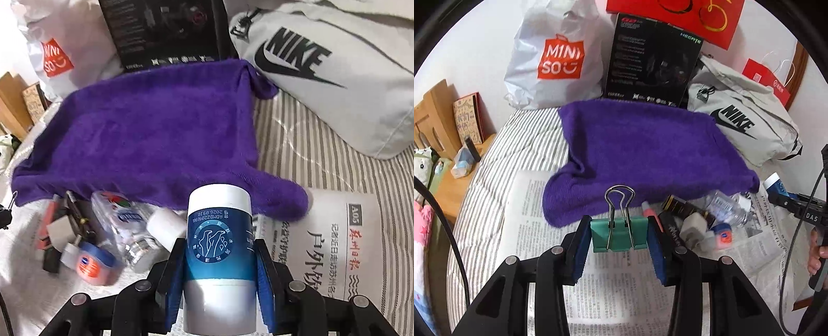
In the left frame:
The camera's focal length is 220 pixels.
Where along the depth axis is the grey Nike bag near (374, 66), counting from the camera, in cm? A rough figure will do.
About 13 cm.
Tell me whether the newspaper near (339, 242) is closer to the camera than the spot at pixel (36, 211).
Yes.
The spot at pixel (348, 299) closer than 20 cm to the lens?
Yes.
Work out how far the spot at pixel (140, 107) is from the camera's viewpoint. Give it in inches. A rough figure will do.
About 12 in.
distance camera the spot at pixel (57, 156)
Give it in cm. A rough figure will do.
About 29 cm.
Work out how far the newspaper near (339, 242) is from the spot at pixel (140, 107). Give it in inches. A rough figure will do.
About 12 in.
